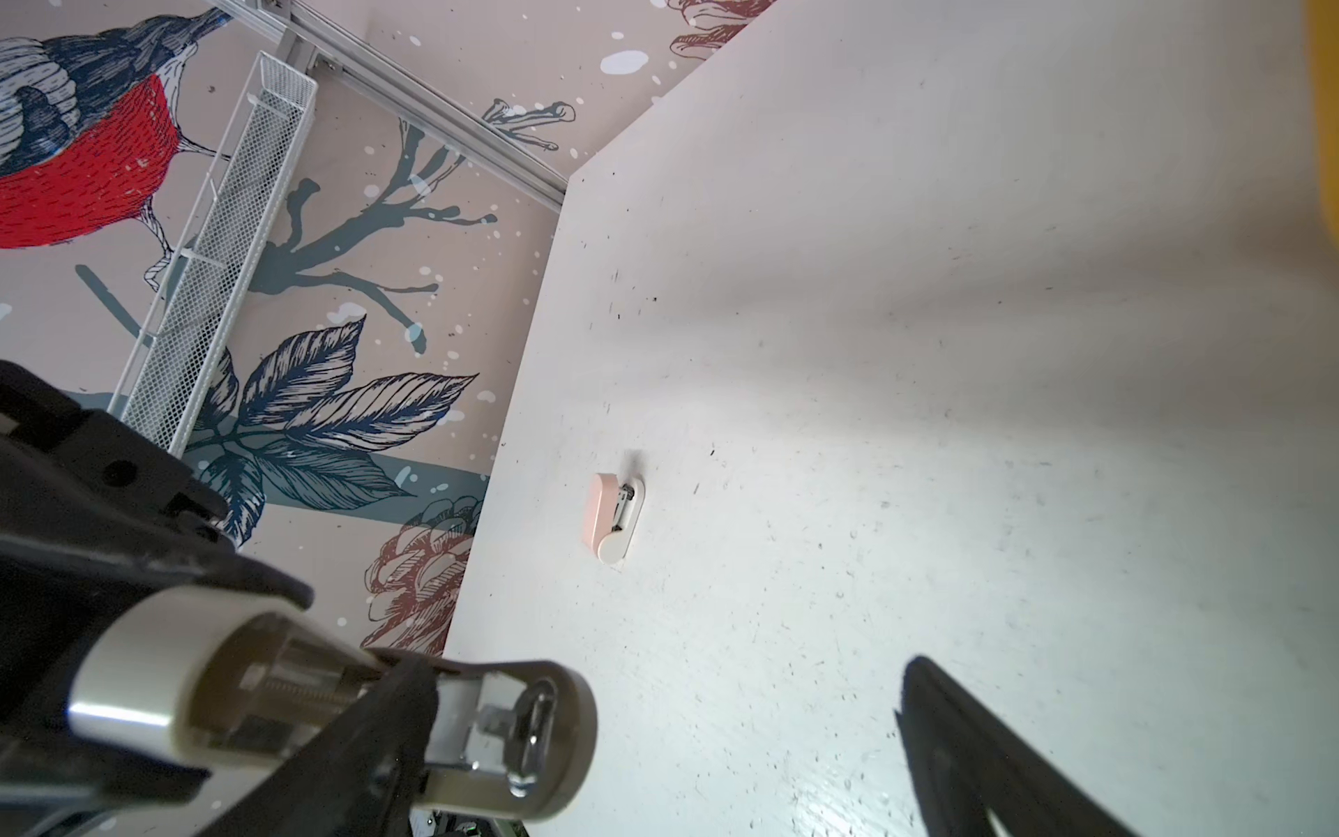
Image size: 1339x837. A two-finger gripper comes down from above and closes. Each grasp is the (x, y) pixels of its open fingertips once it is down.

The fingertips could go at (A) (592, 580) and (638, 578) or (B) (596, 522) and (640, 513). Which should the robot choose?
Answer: B

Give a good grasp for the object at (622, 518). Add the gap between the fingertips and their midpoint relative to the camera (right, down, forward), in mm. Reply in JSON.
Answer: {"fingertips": [[600, 569], [638, 467]], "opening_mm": 85, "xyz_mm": [-39, 83, 386]}

